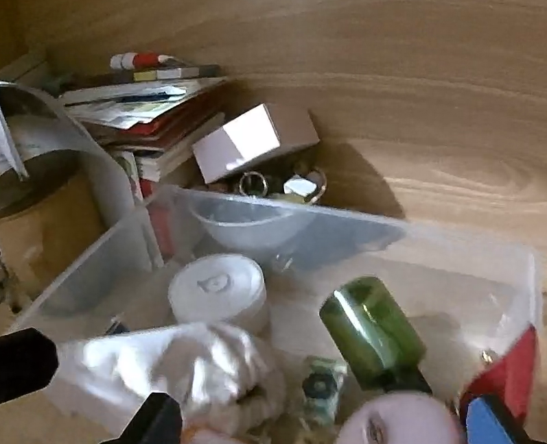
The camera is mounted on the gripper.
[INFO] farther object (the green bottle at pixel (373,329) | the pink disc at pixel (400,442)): The green bottle
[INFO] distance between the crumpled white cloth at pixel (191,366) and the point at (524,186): 27.6 cm
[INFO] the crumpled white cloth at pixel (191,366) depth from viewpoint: 18.4 cm
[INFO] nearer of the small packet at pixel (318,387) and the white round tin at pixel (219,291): The small packet
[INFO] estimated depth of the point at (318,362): 24.4 cm
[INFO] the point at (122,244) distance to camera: 27.5 cm
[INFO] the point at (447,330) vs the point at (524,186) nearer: The point at (447,330)
